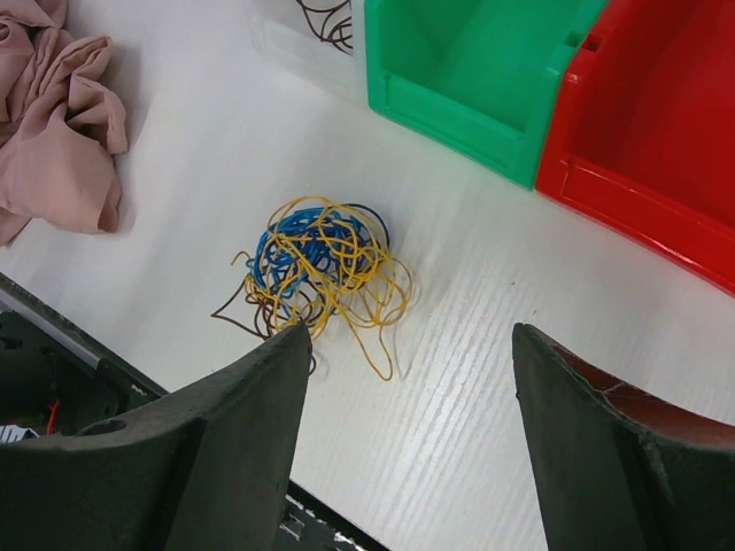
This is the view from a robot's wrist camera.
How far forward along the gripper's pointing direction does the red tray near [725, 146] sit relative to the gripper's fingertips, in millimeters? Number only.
129
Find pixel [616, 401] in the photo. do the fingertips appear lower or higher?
higher
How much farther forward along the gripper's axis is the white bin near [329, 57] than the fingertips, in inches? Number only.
9
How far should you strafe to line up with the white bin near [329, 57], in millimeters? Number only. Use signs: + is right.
-53
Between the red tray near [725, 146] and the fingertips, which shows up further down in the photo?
the fingertips
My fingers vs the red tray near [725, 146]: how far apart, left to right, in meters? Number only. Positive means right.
+0.16
